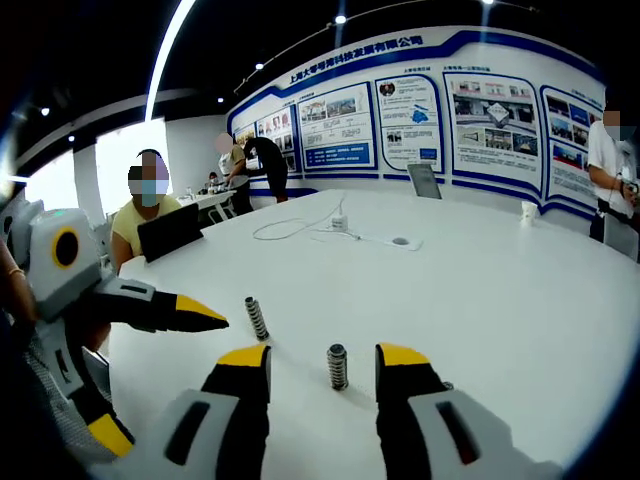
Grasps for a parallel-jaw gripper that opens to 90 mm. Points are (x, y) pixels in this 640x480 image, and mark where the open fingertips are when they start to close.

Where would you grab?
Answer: [[323, 387], [353, 355]]

